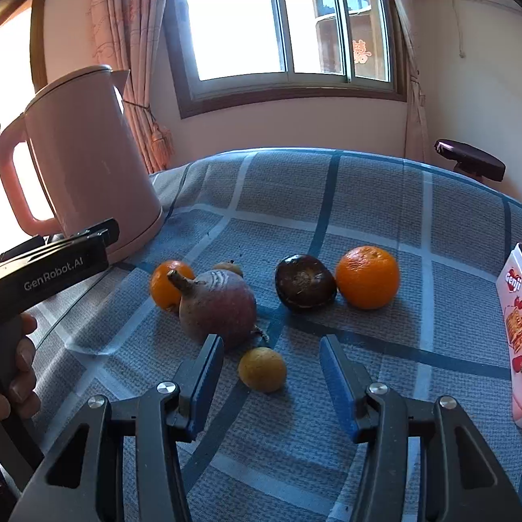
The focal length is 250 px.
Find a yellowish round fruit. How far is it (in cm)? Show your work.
Position in the image: (261, 368)
Edge pixels: (239, 363), (286, 375)
Size in the image = sqrt((286 - 239)**2 + (375 - 363)**2) = 49 px
Actual size ~ 2.6 cm
Distance from the camera = focal length * actual size / size in the image = 250 * 2.6 / 49 = 13.3 cm
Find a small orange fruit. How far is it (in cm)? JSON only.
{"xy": [368, 278], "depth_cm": 15.1}
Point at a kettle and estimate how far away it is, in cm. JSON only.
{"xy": [85, 154], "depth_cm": 17.7}
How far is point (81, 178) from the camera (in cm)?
18.7
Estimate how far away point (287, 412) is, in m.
0.12
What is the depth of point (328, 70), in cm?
110.9
